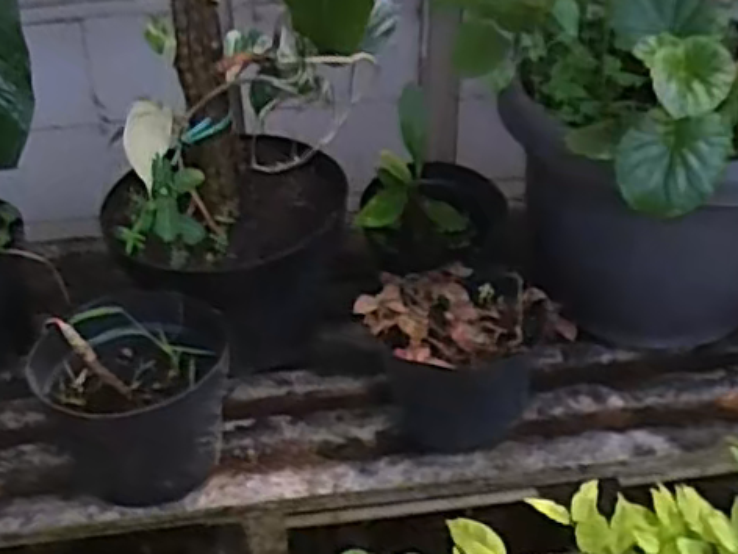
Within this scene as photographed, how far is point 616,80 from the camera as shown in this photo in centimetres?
96.6

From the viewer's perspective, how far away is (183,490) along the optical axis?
0.87 metres

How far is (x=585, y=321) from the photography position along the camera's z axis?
1059mm

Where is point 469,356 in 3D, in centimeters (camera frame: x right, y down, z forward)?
(10.1, 7.9, 91.2)

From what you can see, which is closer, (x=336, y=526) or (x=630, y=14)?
(x=630, y=14)

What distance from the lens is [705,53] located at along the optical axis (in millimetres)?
788

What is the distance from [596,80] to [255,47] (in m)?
0.40

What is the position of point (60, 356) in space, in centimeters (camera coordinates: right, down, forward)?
(-29.8, 7.6, 86.0)

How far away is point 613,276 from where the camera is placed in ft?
3.37

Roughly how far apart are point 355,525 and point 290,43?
1.14 metres

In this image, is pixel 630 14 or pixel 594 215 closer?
pixel 630 14

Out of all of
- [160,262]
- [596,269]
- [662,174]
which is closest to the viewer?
[662,174]

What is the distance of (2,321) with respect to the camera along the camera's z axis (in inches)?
41.35

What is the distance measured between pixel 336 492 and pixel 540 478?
21.1 cm

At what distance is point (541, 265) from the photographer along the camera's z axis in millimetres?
1044

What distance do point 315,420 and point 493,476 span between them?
0.20 meters

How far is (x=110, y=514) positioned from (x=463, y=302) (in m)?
0.42

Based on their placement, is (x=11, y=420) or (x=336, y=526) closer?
(x=11, y=420)

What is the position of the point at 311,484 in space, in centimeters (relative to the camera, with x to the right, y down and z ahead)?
(-5.8, 20.9, 91.0)

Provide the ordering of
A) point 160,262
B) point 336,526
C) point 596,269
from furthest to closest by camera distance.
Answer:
point 336,526 → point 596,269 → point 160,262

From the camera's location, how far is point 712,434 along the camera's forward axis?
3.122ft

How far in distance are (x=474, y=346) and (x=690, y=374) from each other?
0.30 meters

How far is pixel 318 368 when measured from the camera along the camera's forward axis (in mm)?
1041
